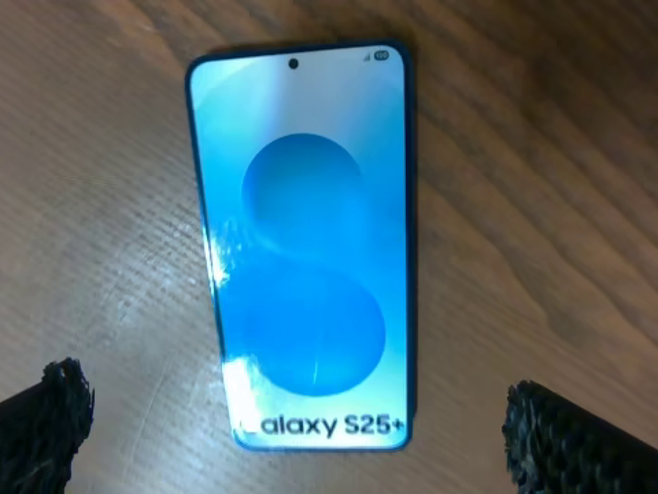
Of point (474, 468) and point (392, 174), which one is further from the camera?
point (474, 468)

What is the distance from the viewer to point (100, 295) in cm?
17.7

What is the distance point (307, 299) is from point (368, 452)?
74mm

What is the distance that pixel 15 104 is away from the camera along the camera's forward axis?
15.5 centimetres

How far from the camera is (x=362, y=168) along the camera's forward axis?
156 millimetres

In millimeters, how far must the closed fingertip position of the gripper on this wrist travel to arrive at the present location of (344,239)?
78

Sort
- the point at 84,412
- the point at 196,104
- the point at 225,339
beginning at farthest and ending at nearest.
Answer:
the point at 225,339
the point at 196,104
the point at 84,412

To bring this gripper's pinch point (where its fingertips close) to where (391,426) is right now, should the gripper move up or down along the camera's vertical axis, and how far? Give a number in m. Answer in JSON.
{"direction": "down", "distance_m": 0.040}

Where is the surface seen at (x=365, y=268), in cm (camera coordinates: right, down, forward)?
(1.3, 0.8, 16.6)

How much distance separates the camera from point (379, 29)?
5.96 inches

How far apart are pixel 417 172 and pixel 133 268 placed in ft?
0.381

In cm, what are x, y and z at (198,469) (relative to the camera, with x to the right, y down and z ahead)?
(-6.1, 10.3, 20.1)

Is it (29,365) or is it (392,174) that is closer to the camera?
(392,174)

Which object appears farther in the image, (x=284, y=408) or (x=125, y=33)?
(x=284, y=408)

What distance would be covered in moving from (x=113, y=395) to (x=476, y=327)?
0.158 meters

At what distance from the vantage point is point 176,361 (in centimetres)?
18.5

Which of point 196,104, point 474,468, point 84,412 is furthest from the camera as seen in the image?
point 474,468

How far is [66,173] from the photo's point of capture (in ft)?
0.533

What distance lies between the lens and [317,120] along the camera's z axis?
0.151m

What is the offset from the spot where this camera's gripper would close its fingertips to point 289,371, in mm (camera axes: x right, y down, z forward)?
(-8, 16, 83)

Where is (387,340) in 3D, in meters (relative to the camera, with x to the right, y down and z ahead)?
(0.022, 0.036, 0.174)

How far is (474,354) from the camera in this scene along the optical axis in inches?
7.31

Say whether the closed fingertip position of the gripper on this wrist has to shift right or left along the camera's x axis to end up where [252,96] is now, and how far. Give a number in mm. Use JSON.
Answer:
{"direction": "left", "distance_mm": 18}

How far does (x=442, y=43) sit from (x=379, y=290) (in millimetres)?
88

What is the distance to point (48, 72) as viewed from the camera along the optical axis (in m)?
0.153

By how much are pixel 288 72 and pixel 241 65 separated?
0.052ft

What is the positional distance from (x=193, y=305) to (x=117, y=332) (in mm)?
36
